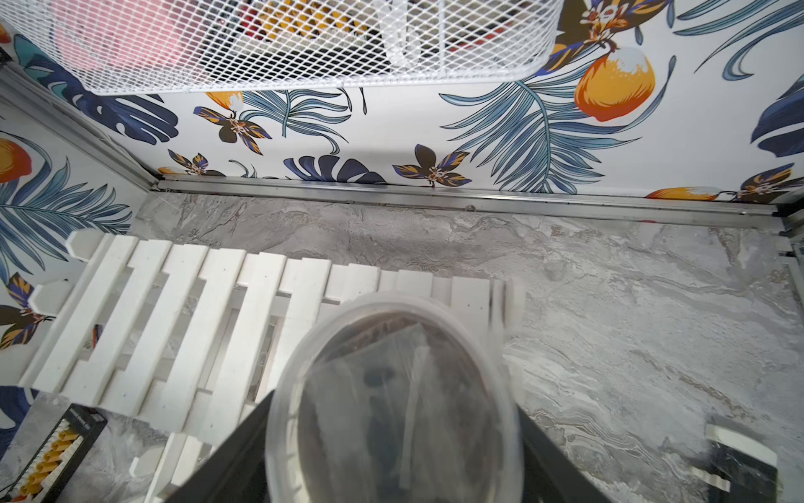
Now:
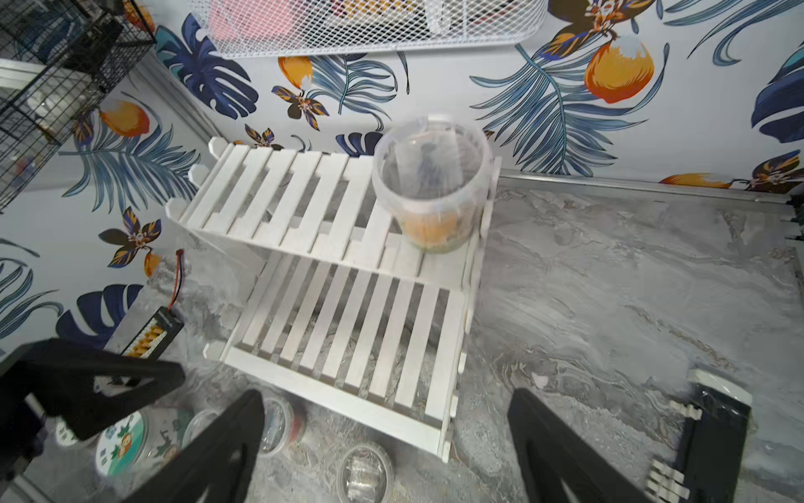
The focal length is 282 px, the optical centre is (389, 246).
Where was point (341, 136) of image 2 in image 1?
[289, 160]
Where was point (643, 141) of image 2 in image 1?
[635, 159]
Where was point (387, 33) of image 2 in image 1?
[328, 65]
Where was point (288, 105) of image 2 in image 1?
[218, 127]
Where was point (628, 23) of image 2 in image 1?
[632, 32]
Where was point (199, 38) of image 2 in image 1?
hidden
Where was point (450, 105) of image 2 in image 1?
[416, 127]
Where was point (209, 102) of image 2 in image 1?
[114, 126]
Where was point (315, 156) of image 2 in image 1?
[236, 256]
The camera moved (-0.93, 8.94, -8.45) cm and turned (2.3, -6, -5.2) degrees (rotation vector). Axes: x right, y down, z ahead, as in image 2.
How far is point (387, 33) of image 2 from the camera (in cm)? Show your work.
Same point in image 1: (328, 65)
Lens distortion: small, but non-square pixels can throw off triangulation
Depth by eye ≈ 28.0 cm
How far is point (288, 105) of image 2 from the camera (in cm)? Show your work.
Same point in image 1: (218, 127)
Lens distortion: small, but non-square pixels can throw off triangulation
Depth by eye ≈ 60.6 cm
